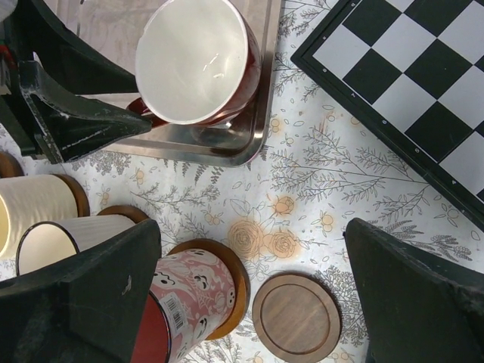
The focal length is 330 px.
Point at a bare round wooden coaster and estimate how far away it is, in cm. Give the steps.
Pixel: (296, 314)
Edges: (252, 318), (339, 318)
Apparent size = 339 − 252 = 87 px
Physical size ≈ 8.7 cm
Depth = focal length × physical size / apparent size = 330 × 8.7 / 87 = 33.0 cm
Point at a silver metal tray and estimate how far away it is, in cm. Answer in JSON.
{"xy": [107, 22], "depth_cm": 41.1}
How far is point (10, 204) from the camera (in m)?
0.345
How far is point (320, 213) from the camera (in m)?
0.316
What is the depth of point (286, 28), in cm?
32.8
